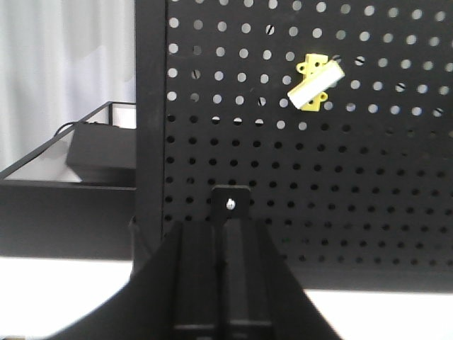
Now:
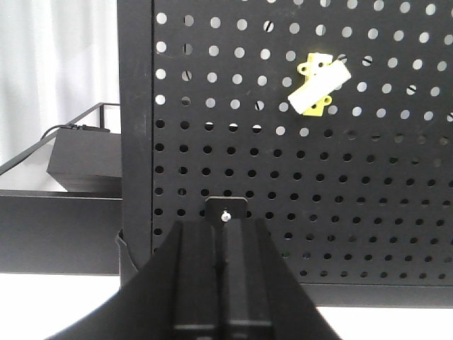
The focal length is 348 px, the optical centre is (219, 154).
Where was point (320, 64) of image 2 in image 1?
[317, 64]
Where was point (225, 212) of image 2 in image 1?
[230, 200]
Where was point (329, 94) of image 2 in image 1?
[325, 91]
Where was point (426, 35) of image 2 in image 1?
[413, 37]
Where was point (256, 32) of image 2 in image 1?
[259, 35]
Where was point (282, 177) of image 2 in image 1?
[282, 167]
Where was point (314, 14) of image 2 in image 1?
[311, 19]
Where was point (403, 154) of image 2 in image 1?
[394, 147]
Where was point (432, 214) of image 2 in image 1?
[422, 204]
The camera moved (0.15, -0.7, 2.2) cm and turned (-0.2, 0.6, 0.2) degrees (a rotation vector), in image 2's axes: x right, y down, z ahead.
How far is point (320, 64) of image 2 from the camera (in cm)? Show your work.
In image 1: (317, 64)
Lens distortion: small
Without the rotation = (317, 64) rotated by (0.2, -0.6, -0.2) degrees = (313, 63)
Shift in x = 313 − 320 = -7 px, too small to triangulate
Depth ≈ 21.7 cm
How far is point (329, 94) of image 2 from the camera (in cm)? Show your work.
In image 1: (325, 91)
Lens distortion: small
Without the rotation = (325, 91) rotated by (0.2, -0.6, -0.2) degrees = (321, 90)
Shift in x = 321 − 329 = -8 px, too small to triangulate
Depth ≈ 22.4 cm
